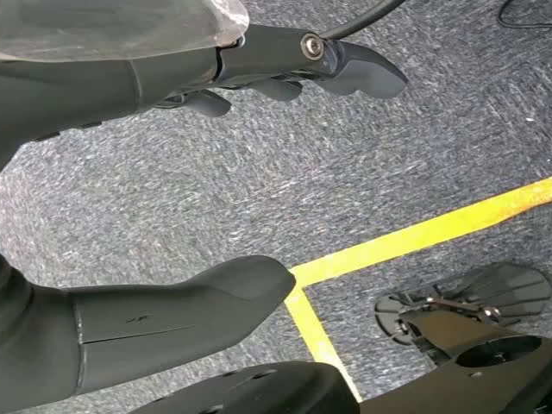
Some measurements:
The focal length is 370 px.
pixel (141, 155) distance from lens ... 627mm
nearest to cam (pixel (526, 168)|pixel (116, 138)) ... Pixel (526, 168)
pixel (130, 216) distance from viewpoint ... 641mm
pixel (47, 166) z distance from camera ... 728mm
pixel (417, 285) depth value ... 452mm
